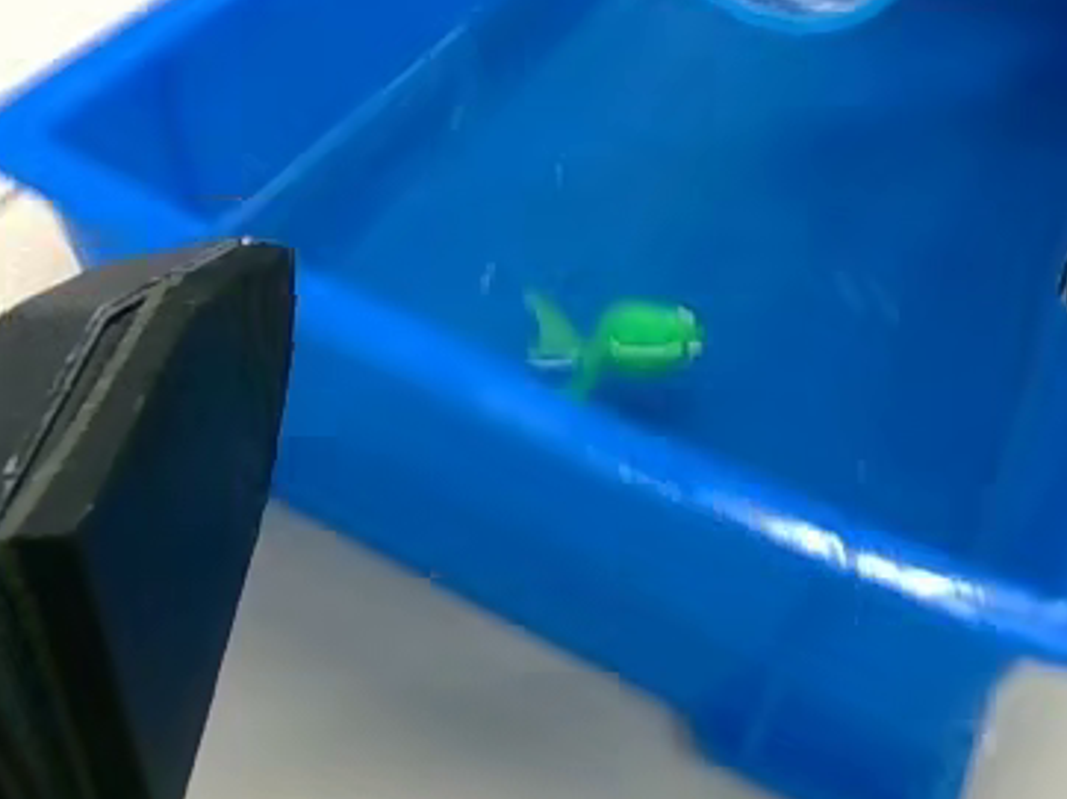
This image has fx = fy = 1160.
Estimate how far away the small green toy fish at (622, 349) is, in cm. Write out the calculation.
Real span ≈ 3.4 cm
Opposite edges: (534, 343), (698, 355)
Span in pixels = √((698 − 534)² + (355 − 343)²) = 164 px
Distance = focal length × real span ÷ span in pixels = 1160 × 3.4 ÷ 164 = 24.0 cm
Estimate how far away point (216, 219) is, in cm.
24.1
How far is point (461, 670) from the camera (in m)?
0.203
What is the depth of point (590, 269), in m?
0.256
